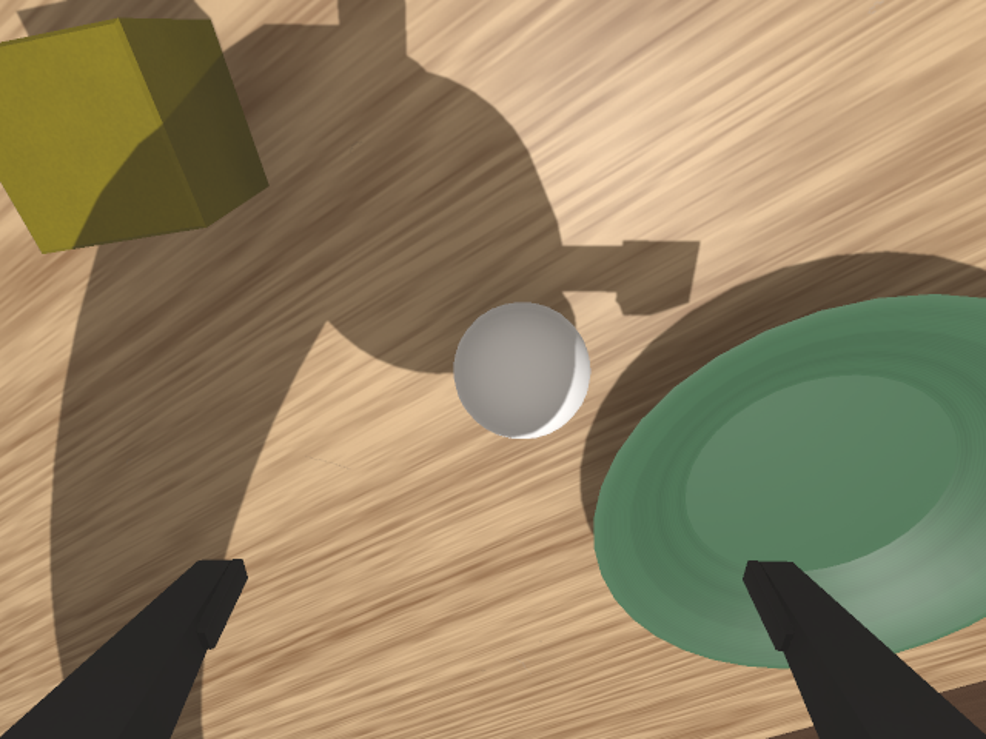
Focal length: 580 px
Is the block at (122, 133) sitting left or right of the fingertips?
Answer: Left
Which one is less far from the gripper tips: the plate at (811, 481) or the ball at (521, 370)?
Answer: The ball
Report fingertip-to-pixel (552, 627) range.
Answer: Approximately 0.171 m
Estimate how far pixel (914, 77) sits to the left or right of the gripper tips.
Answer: 0.105 m right
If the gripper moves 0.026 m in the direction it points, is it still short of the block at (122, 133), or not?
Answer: Yep
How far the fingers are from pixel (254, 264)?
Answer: Approximately 0.120 m
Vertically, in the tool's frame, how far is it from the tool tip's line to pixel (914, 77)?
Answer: 0.082 m up
